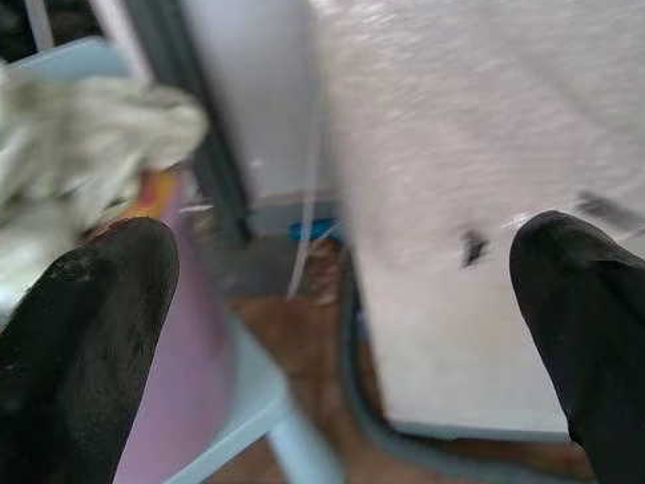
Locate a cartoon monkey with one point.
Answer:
I can't tell, because I don't see any cartoon monkey.
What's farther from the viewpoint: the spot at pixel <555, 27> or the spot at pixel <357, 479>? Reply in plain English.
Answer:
The spot at pixel <357, 479> is farther.
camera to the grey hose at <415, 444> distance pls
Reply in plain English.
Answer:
0.89 m.
